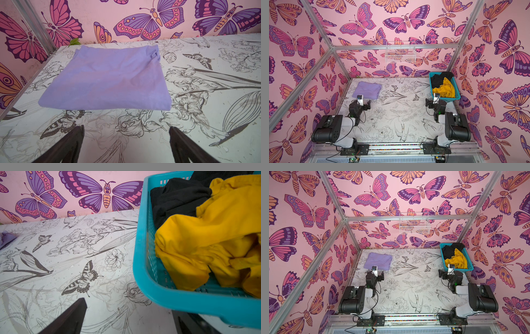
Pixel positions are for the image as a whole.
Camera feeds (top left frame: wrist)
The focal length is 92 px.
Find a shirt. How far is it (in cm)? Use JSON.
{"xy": [107, 80], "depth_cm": 21.4}
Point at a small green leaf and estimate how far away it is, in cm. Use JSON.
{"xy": [73, 41], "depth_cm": 40.0}
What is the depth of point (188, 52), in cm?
33.0
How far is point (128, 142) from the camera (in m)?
0.157
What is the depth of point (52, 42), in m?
0.407
